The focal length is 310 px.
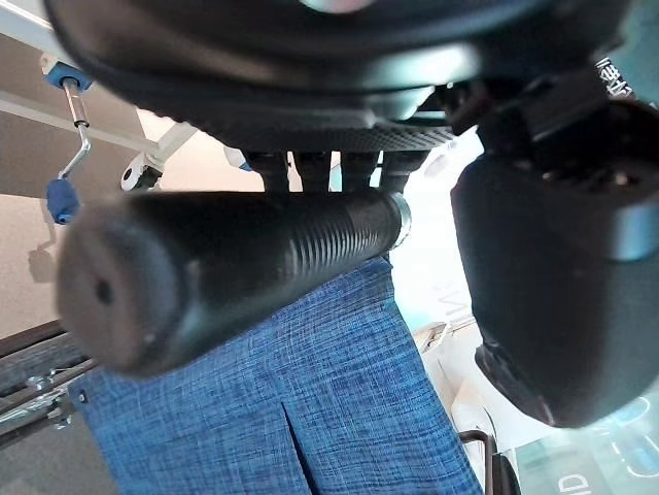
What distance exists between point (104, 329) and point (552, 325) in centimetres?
8.0

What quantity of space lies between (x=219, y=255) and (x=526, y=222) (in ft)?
0.18

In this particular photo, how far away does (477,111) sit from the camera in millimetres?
60

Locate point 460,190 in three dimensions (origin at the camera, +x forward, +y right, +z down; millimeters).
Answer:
(75, 28, -17)

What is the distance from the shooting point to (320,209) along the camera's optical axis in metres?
0.07

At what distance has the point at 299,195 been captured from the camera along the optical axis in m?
0.07

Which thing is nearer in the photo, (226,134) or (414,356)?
(226,134)

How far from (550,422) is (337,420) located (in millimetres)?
146

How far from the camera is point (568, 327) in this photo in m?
0.06

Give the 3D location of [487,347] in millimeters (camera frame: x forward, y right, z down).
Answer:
(91, 42, 25)

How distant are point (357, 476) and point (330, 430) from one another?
33 millimetres

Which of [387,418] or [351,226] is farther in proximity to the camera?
[387,418]

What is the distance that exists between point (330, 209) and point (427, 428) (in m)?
0.17

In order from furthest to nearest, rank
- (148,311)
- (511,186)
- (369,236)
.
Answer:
(369,236) → (511,186) → (148,311)

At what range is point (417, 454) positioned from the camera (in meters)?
0.18

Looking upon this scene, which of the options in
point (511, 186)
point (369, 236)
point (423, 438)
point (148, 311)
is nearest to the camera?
point (148, 311)

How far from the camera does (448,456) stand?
0.587ft

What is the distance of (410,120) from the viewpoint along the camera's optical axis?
0.08m

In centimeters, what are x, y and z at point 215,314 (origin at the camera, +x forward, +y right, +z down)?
(4.2, -1.7, 0.7)

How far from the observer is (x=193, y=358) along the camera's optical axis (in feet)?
0.14

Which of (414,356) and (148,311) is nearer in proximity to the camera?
(148,311)

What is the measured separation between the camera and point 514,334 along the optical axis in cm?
7.7
